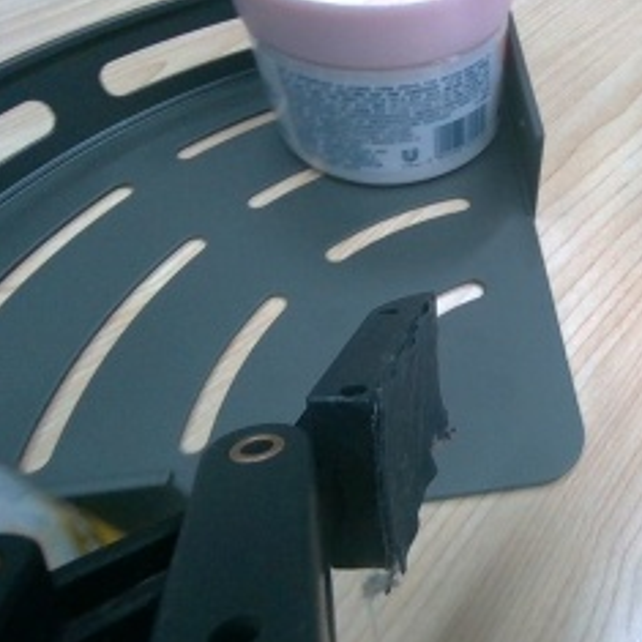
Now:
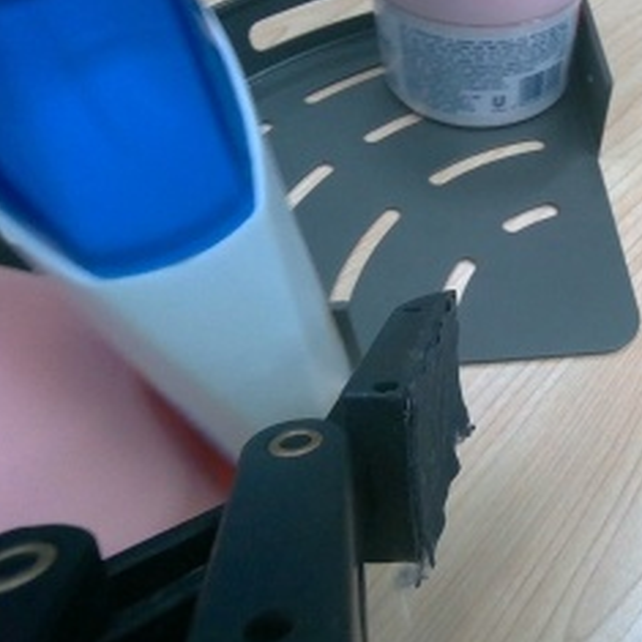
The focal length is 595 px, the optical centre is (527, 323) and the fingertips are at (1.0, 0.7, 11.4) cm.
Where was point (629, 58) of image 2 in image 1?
[573, 92]
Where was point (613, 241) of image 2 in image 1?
[551, 329]
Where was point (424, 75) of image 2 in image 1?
[315, 126]
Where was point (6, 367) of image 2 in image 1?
out of view
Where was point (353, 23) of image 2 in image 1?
[238, 59]
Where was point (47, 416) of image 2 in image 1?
out of view
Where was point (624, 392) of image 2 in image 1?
[577, 511]
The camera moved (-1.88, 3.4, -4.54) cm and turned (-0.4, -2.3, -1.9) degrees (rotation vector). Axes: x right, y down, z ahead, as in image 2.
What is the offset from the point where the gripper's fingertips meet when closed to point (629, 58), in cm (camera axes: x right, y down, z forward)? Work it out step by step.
Match in image 1: (573, 92)
Lens distortion: small
Corrected for the turn = (573, 92) rotated by (0.4, 2.3, 1.9) degrees = (605, 88)
Shift in y = 88 - 58 = 30 px
Pixels from centre = 88 - 323 = -235 px
Depth = (focal length * move down - pixels from centre * move ahead) / shift = (595 * 3.4 - (-235) * (-4.54)) / 30 = (2023 - 1066.9) / 30 = 956.1 / 30 = 31.9 cm
Right of the camera = (x - centre x) * depth / focal length = (629 - 527) * 31.9 / 595 = 5.5 cm
Down from the camera = (y - centre y) * depth / focal length = (58 - 323) * 31.9 / 595 = -14.2 cm
From the fingertips = (right, down, depth) - fingertips = (5.5, -14.2, 31.9) - (1.0, 0.7, 11.4) = (4.5, -14.9, 20.5) cm
Between the fingers? no
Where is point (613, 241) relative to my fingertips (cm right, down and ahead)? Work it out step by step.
Match in image 1: (551, 329)
Lens distortion: small
Corrected for the turn = (551, 329) rotated by (0.4, 2.3, 1.9) degrees = (575, 326)
Shift in y = 326 - 241 = 85 px
Pixels from centre = 326 - 323 = 3 px
Depth = (focal length * move down - pixels from centre * move ahead) / shift = (595 * 3.4 - 3 * (-4.54)) / 85 = (2023 - (-13.62)) / 85 = 2036.62 / 85 = 24.0 cm
Right of the camera = (x - centre x) * depth / focal length = (613 - 527) * 24.0 / 595 = 3.5 cm
Down from the camera = (y - centre y) * depth / focal length = (241 - 323) * 24.0 / 595 = -3.3 cm
From the fingertips = (right, down, depth) - fingertips = (3.5, -3.3, 24.0) - (1.0, 0.7, 11.4) = (2.5, -4.0, 12.6) cm
Between the fingers? no
